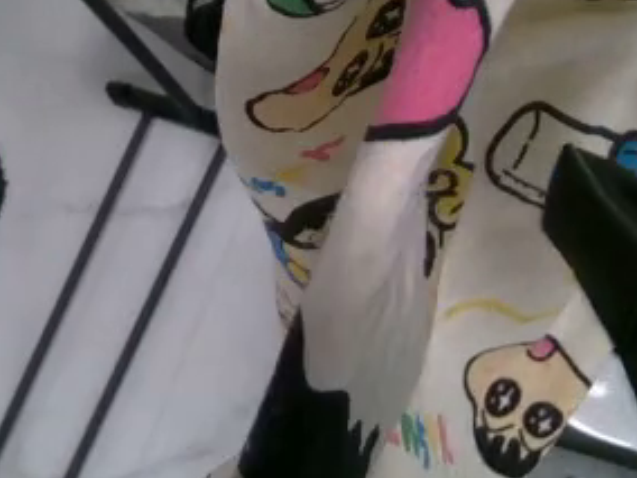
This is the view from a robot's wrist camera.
- Is point (37,180) less than 0.9 metres from the camera?
(A) Yes
(B) No
- B
- Estimate the camera's range to point (19,133).
(A) 2.08 metres
(B) 1.35 metres
(C) 0.87 metres
- B
- What's the depth to point (59,133)?
(A) 0.35 metres
(B) 1.32 metres
(C) 0.68 metres
- B
